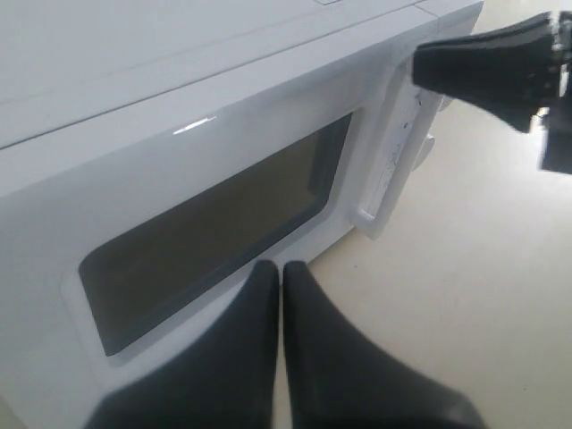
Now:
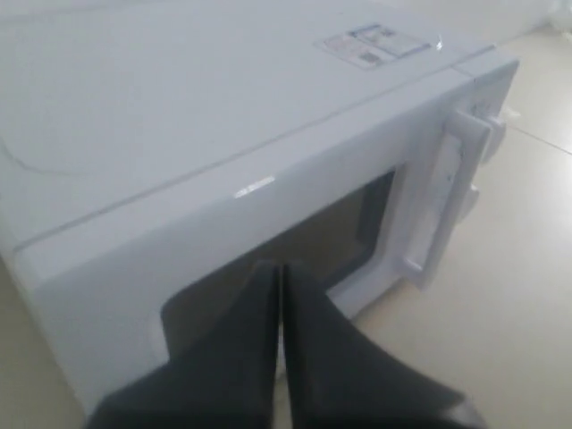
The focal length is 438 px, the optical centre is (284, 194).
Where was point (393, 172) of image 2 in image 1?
[350, 115]
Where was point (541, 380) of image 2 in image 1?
[481, 325]
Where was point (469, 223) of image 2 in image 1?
[421, 174]
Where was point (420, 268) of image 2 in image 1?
[373, 218]
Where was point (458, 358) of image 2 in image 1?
[405, 305]
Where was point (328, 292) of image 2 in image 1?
[279, 242]
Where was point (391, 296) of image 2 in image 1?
[343, 245]
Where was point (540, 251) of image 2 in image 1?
[487, 202]
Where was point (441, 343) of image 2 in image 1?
[388, 291]
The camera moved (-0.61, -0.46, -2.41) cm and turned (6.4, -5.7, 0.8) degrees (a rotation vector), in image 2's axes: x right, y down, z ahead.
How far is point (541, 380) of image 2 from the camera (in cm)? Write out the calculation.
Match in image 1: (481, 325)
Lens distortion: small
With the camera's turn undone = (481, 325) rotated by (-6.4, 5.7, -0.8) degrees = (548, 386)
Parallax in x = 548 - 541 = 7 px, too small to triangulate
Depth ≈ 44.5 cm
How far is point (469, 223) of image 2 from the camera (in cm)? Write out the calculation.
Match in image 1: (421, 174)
Lens distortion: small
With the camera's turn undone = (421, 174) rotated by (-6.4, 5.7, -0.8) degrees = (471, 221)
Parallax in x = 471 - 469 = 2 px, too small to triangulate
Depth ≈ 62.7 cm
